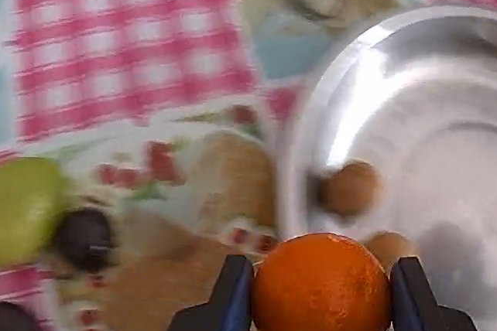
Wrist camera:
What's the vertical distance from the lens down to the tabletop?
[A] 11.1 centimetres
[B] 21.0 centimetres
B
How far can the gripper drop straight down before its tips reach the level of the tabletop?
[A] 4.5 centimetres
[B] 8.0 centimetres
B
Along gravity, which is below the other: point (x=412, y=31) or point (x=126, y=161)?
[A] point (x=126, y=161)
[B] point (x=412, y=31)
A
